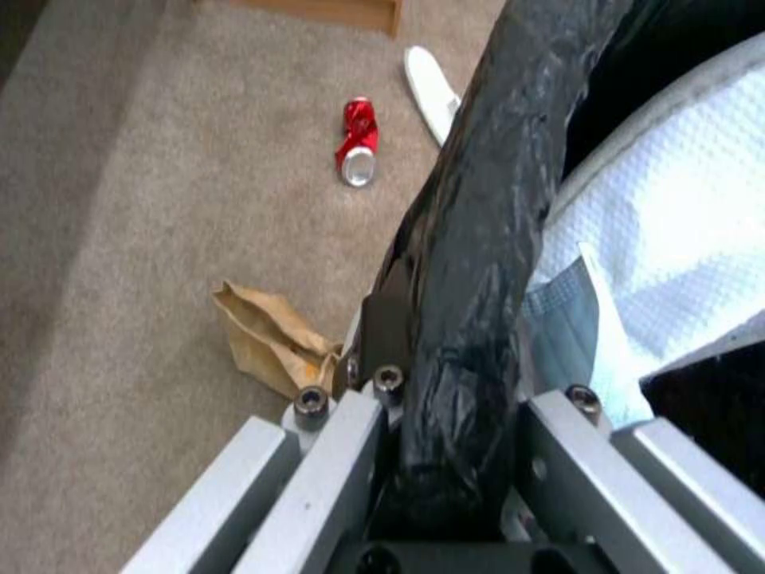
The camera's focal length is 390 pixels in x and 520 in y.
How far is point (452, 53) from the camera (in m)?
0.82
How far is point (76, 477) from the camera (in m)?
0.40
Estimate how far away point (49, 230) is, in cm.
49.8
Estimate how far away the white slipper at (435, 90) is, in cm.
73.8
